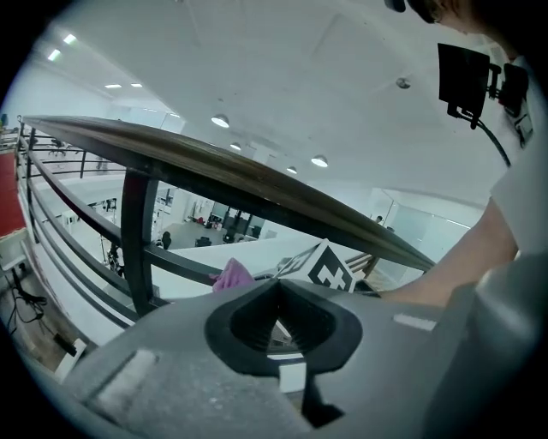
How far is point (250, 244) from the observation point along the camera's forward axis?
6.096 feet

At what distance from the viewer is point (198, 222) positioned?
7197 mm

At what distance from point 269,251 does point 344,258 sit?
1397 millimetres

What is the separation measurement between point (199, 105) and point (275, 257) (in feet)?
16.389

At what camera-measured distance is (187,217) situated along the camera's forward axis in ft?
22.916

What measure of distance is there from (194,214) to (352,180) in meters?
8.075

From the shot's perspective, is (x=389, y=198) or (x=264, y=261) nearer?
(x=264, y=261)

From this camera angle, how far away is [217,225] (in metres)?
7.546

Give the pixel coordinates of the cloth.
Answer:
(232,276)

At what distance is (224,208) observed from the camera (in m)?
7.645

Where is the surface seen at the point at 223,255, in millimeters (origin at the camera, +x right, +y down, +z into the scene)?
(-783, 612, 1816)

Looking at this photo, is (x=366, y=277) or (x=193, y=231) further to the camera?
(x=193, y=231)

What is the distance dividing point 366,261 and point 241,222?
6.990 metres

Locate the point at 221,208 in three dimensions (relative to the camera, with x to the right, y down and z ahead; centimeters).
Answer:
(-331.6, -40.0, 760.7)

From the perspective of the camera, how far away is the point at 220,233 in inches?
287.01

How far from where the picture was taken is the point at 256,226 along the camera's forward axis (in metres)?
8.208

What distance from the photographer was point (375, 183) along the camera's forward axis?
2689mm

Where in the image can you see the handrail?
[257,182]

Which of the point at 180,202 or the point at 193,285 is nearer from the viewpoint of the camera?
the point at 193,285
